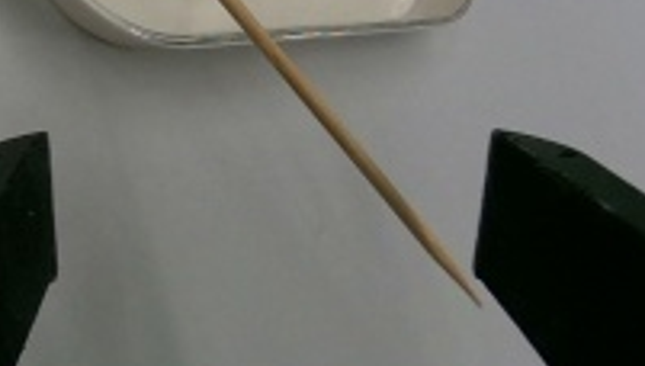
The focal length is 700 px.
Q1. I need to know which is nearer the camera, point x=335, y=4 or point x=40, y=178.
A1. Point x=40, y=178.

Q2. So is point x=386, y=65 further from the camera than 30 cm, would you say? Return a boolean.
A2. False

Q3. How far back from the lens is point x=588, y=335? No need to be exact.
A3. 8 cm.

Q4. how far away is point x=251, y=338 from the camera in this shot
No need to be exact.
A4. 16 cm.

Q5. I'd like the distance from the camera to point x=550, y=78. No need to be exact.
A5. 28 cm.

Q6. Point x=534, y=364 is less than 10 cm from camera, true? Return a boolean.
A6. False

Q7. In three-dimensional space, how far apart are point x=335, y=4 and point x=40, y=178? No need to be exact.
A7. 14 cm.

